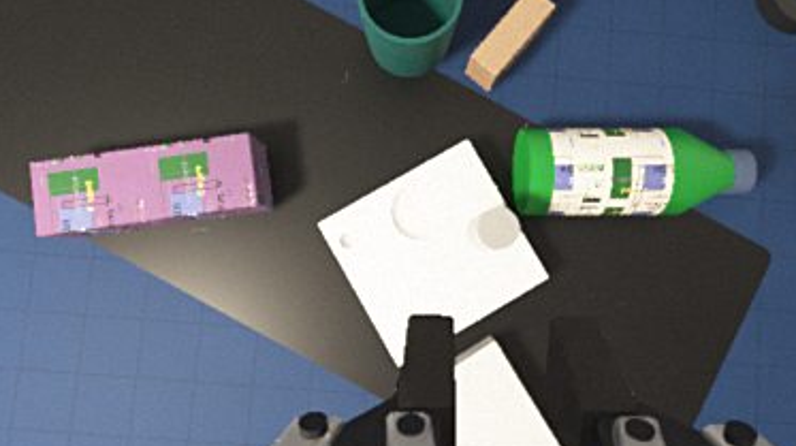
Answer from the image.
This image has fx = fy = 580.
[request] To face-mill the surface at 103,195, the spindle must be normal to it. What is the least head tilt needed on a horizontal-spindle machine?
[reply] ~90°
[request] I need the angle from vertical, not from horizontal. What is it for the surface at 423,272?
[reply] ~90°
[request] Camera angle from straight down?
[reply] ~3°
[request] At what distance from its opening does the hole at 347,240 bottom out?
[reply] ~0.005 m
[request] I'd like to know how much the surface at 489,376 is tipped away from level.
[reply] ~0°
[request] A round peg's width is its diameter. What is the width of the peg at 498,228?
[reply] ~0.024 m
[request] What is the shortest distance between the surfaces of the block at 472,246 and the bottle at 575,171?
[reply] ~0.005 m
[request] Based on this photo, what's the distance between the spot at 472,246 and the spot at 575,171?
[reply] ~0.080 m
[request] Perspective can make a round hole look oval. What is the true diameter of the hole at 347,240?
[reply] ~0.010 m
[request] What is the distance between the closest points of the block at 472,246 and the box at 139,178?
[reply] ~0.036 m
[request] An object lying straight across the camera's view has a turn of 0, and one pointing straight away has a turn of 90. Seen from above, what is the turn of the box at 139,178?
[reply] ~8°
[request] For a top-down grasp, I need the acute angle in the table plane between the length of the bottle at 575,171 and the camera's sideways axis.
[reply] ~0°
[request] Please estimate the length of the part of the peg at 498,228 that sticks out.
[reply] ~0.056 m
